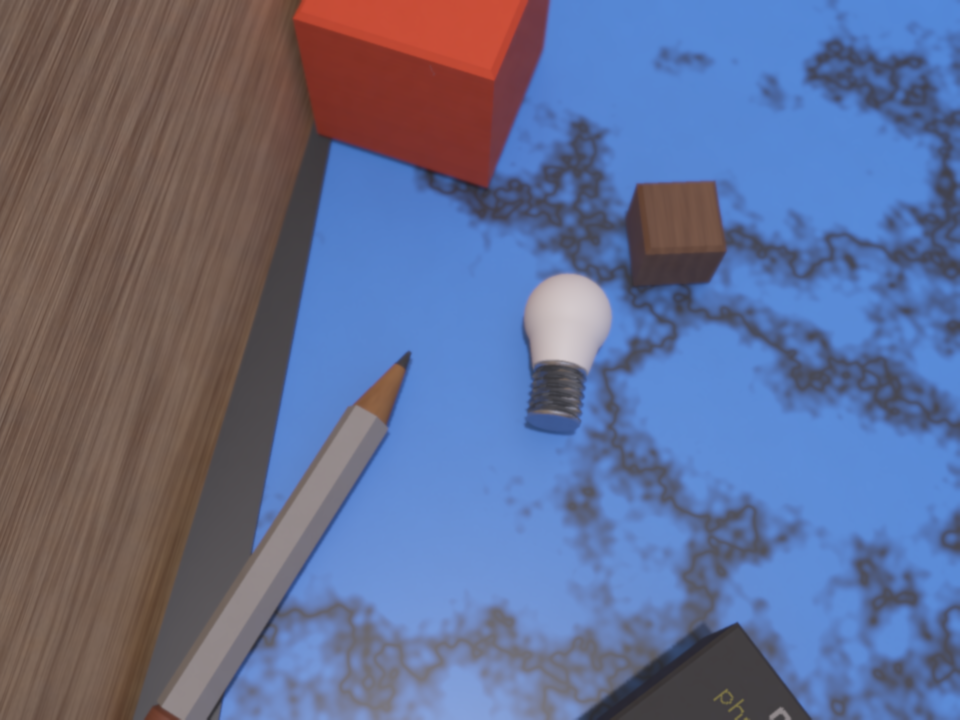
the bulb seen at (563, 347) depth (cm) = 21.2
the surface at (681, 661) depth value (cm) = 18.6
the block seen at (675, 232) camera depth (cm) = 22.1
